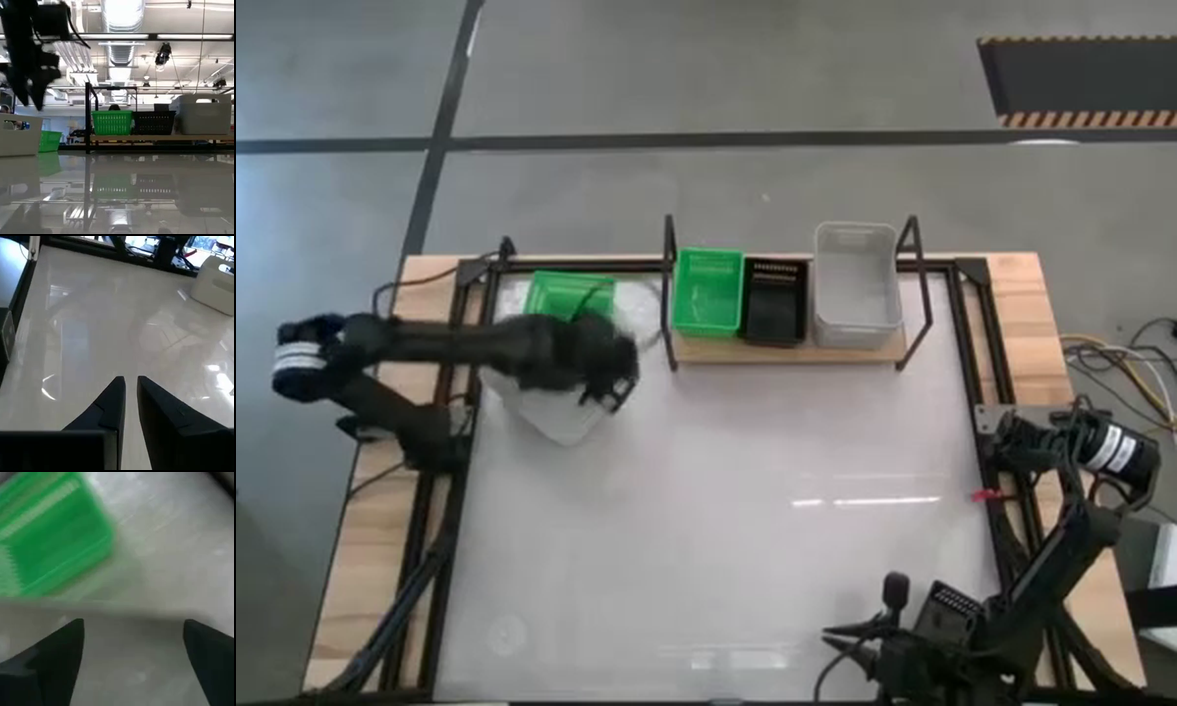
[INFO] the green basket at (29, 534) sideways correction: left: 12 cm
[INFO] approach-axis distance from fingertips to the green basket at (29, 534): 19 cm
